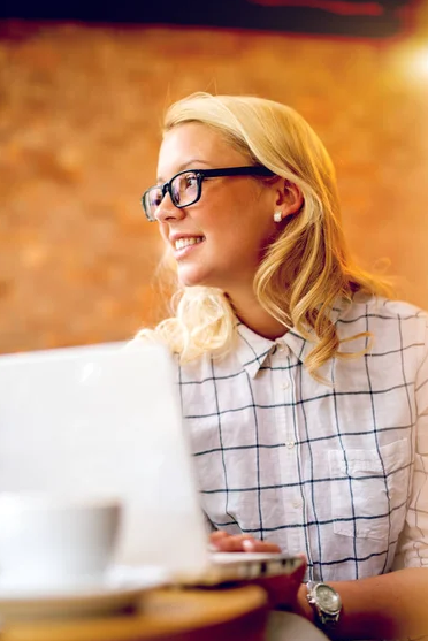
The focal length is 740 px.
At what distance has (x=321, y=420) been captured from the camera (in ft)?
4.46

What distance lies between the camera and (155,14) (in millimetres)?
2909

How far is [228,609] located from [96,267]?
2475mm

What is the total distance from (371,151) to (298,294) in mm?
1855

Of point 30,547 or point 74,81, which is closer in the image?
point 30,547

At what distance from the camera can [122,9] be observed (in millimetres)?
2892

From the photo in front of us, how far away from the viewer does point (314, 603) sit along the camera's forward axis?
1100mm

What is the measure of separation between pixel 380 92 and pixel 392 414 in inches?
84.0

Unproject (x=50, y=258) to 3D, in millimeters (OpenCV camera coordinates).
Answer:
(-647, -245, 2914)

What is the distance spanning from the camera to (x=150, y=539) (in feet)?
2.11

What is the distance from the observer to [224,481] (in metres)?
1.36

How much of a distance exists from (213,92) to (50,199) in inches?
30.3

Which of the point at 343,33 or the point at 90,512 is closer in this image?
the point at 90,512

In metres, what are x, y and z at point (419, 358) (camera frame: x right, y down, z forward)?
(0.38, 0.07, 1.37)

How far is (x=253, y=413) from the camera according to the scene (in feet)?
4.51

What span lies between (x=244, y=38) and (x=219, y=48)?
12 cm

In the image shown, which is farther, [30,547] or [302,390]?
[302,390]

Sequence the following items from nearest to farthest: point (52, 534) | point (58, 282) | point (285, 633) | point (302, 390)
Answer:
point (52, 534), point (285, 633), point (302, 390), point (58, 282)

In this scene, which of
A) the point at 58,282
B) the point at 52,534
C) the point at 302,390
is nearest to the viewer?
the point at 52,534

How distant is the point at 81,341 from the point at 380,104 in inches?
62.6

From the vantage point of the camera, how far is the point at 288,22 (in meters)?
2.99

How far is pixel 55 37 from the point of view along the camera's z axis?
9.67 ft

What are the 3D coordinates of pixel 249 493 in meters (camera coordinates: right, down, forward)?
(0.06, 0.31, 1.35)
